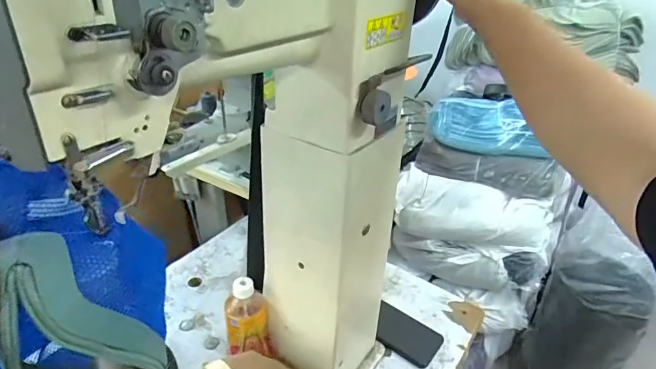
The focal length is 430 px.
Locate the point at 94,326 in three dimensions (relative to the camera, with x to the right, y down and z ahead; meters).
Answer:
(-0.161, 0.098, 0.294)

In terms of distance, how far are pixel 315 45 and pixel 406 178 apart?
44.92 inches

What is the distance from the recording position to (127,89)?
0.27 metres

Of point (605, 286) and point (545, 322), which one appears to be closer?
point (605, 286)

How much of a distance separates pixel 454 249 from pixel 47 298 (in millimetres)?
1313

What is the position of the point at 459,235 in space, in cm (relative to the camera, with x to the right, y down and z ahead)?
(42.9, 16.5, 139.1)

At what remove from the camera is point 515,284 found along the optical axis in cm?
131.2

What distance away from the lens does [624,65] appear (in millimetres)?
1314

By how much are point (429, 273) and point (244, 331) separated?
37.03 inches

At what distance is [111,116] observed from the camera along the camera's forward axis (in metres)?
0.27

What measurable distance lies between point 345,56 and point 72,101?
0.866ft

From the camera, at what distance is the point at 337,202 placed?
528 millimetres

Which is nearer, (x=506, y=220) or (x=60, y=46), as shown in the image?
(x=60, y=46)

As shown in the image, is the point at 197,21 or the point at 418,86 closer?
the point at 197,21

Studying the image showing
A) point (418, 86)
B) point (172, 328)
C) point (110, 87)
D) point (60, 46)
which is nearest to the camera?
point (60, 46)

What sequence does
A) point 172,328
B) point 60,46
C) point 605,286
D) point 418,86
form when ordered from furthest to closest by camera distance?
point 418,86 > point 605,286 > point 172,328 > point 60,46

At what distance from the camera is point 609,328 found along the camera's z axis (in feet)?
4.00

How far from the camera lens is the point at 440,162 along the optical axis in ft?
4.84

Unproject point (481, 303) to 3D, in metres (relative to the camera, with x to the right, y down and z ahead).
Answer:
(0.516, 0.398, 1.430)

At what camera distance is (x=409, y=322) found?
0.85 meters

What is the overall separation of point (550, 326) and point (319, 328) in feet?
3.59

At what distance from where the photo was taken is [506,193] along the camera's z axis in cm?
133.4

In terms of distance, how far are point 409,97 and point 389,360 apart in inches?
56.59
